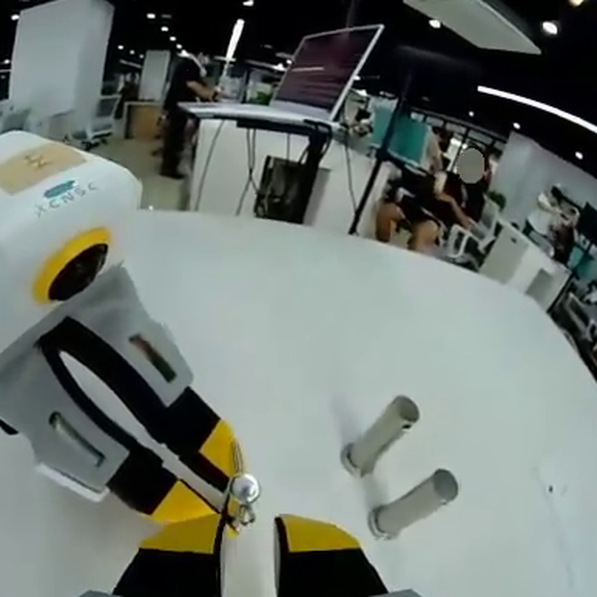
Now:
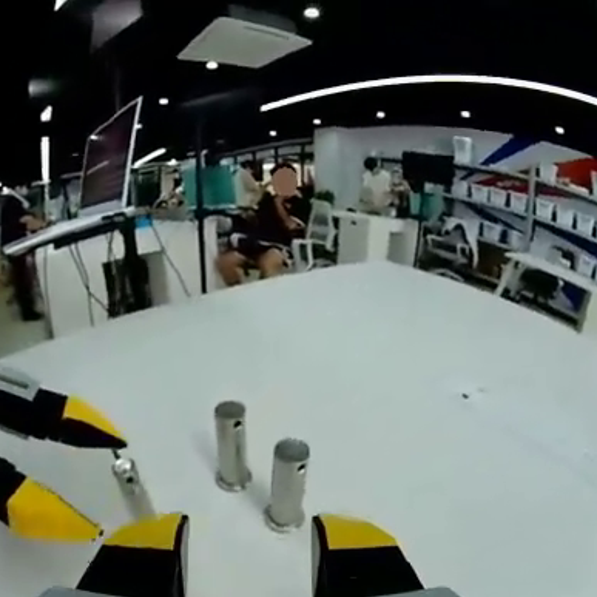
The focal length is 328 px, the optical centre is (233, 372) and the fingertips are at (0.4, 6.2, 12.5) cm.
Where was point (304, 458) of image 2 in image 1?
[451, 497]
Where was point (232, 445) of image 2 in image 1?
[385, 437]
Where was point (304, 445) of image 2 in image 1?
[455, 483]
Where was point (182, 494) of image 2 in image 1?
[299, 455]
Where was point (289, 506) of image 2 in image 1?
[400, 519]
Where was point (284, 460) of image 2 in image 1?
[435, 488]
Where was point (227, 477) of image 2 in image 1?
[355, 458]
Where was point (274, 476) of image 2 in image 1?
[414, 492]
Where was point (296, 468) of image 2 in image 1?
[440, 501]
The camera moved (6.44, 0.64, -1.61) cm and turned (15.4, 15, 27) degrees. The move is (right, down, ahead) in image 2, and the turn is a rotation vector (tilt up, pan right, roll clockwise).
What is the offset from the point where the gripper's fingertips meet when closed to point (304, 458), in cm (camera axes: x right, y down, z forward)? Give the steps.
Match in image 1: (451, 497)
Lens distortion: too large to triangulate
Estimated depth ≈ 15.9 cm
Right of the camera ≈ 3.6 cm
Down from the camera ≈ 4.4 cm
Offset = (right, down, depth) - fingertips = (3.6, 4.4, 15.9) - (0.4, 6.2, 12.5) = (3.2, -1.8, 3.4) cm
Between the fingers? no
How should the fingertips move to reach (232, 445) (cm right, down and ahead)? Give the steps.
Match in image 1: (385, 437)
Lens distortion: too large to triangulate
Estimated depth ≈ 20.1 cm
Right of the camera = (x - centre x) × depth / focal length = (232 - 233) × 20.1 / 328 = -0.1 cm
Down from the camera = (y - centre y) × depth / focal length = (445 - 372) × 20.1 / 328 = 4.5 cm
Offset = (right, down, depth) - fingertips = (-0.1, 4.5, 20.1) - (0.4, 6.2, 12.5) = (-0.5, -1.7, 7.6) cm
Between the fingers? no
